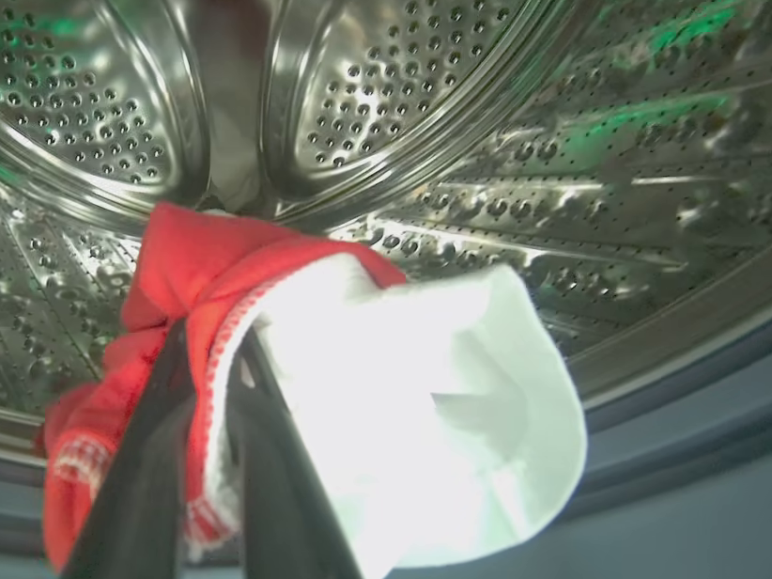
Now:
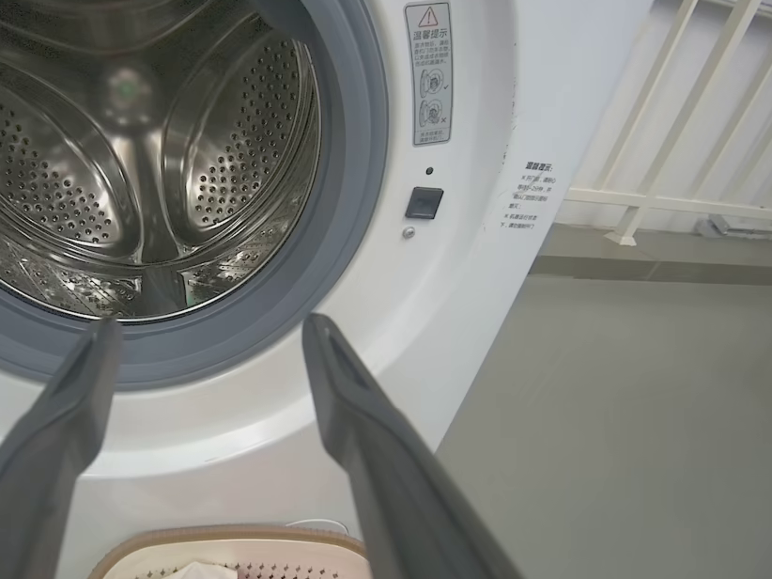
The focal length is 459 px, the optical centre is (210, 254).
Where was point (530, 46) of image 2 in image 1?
out of view
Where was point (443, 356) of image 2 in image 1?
out of view
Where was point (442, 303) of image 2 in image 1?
out of view
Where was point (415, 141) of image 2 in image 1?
out of view
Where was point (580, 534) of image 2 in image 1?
out of view
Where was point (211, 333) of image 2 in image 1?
out of view
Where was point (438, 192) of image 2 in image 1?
out of view
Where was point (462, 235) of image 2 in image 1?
out of view
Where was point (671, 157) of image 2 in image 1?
out of view
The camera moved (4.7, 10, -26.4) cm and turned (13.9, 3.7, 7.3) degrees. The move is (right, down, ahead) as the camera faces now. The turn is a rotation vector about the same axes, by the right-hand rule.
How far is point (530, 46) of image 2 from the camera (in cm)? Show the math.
Same point in image 1: out of view, so can't triangulate
Estimated depth ≈ 25.1 cm
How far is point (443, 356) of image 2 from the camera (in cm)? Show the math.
Same point in image 1: out of view, so can't triangulate
Estimated depth ≈ 36.0 cm
